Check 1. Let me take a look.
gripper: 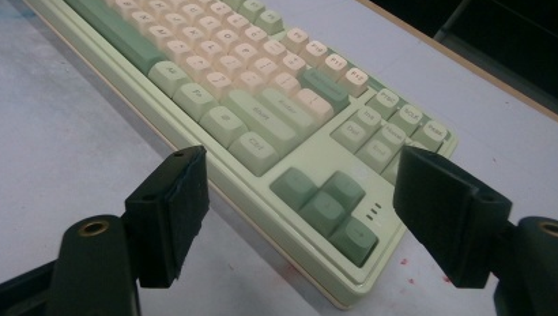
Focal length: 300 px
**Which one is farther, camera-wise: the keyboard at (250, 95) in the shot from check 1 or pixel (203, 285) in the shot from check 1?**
keyboard at (250, 95) in the shot from check 1

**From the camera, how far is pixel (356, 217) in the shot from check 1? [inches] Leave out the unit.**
6.0

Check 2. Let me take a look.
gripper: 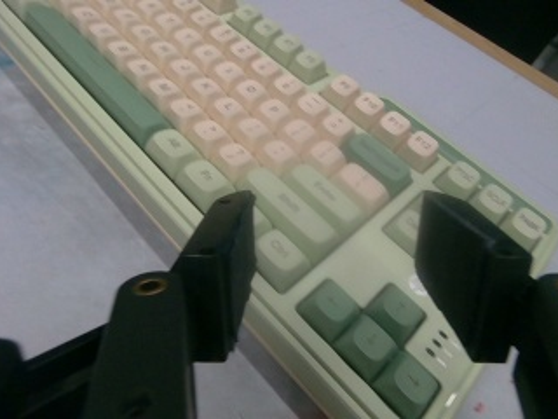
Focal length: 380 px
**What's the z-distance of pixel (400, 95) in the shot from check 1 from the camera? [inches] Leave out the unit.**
8.9

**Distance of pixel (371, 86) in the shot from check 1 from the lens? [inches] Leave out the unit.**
8.9

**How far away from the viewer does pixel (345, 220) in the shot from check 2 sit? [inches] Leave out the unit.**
6.5

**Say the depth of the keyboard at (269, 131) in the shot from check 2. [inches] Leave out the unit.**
7.5

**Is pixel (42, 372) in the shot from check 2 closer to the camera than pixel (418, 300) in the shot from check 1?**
yep

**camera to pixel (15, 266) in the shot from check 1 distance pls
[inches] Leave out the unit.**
4.6

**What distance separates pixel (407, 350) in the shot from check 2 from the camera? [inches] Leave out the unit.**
5.5

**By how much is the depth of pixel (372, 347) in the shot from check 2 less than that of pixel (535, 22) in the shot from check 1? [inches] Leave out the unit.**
42.7

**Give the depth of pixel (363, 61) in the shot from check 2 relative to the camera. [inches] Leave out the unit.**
12.5

